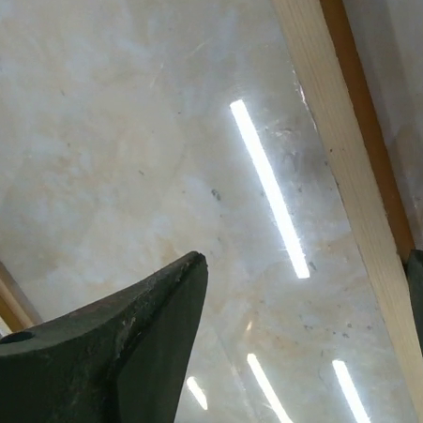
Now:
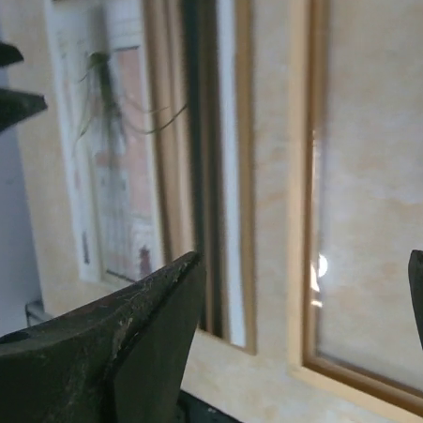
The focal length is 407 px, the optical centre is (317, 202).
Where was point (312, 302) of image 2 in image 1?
hidden
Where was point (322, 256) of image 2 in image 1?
hidden
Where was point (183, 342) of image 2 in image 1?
on the gripper
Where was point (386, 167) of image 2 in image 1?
[66, 256]
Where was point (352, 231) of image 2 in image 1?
hidden
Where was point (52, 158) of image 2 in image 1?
out of view
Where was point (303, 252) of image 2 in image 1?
hidden
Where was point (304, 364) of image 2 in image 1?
out of view
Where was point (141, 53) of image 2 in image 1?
out of view
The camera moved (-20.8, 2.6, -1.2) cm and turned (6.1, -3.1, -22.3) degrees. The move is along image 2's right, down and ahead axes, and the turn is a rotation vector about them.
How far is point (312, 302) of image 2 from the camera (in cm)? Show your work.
In image 1: hidden, so can't triangulate
Depth ≈ 34.5 cm
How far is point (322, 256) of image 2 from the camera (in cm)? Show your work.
In image 1: hidden, so can't triangulate
Depth ≈ 33.1 cm
